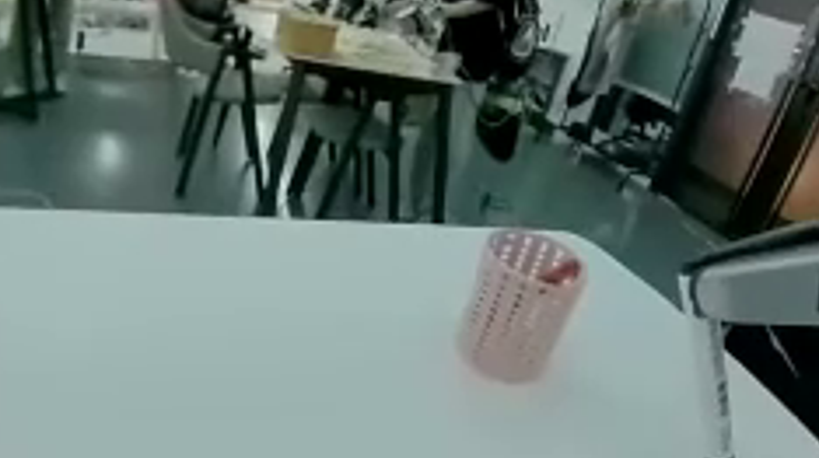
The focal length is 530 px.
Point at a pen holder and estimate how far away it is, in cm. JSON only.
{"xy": [530, 288], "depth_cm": 38.0}
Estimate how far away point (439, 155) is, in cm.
187.4
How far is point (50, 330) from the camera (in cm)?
32.6
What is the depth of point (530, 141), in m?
4.44
